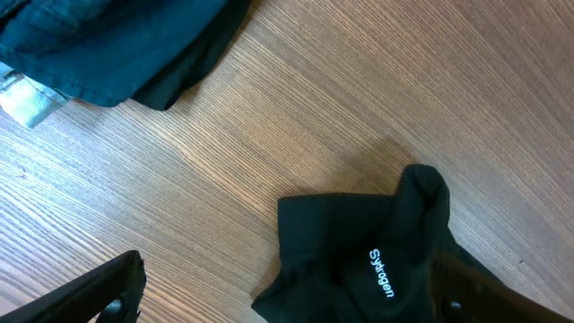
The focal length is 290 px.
What's the approach distance from the fingertips to the cloth at 361,241?
[A] 16.7 centimeters
[B] 11.4 centimeters
[C] 5.4 centimeters
[D] 7.9 centimeters
Answer:
A
Which way, and how far, should the hand shift sideways to be centered on the cloth at 361,241?
[A] left 7.8 centimeters
[B] right 7.8 centimeters
Answer:
B
